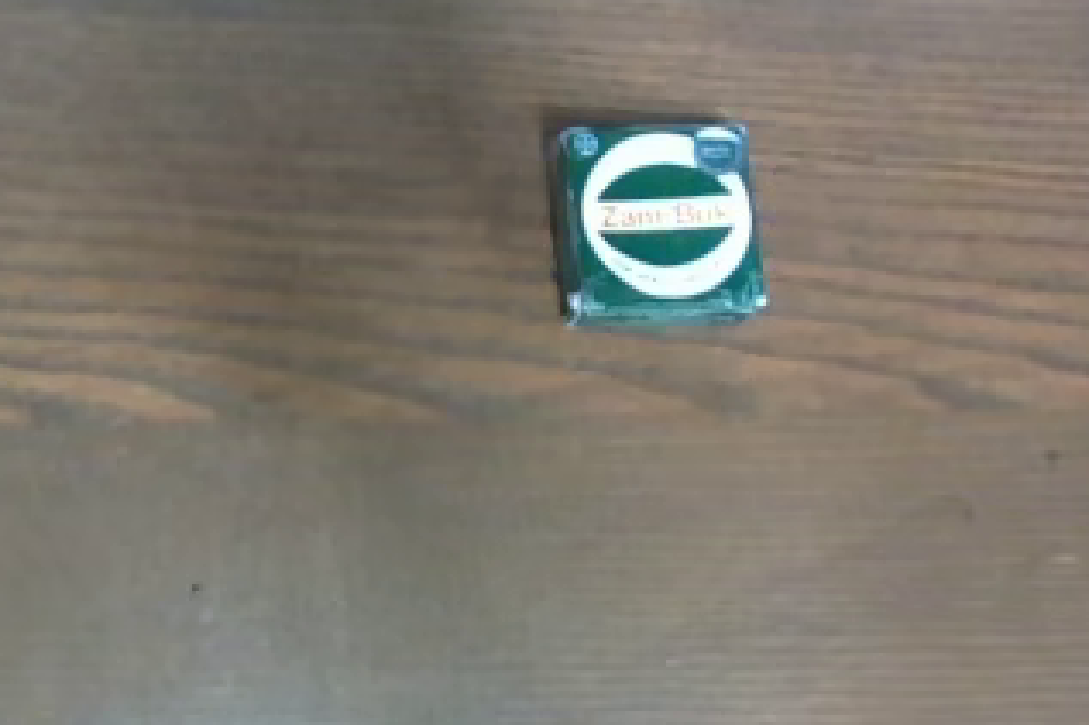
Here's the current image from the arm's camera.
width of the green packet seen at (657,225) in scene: 6.5cm
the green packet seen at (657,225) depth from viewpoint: 36.3cm
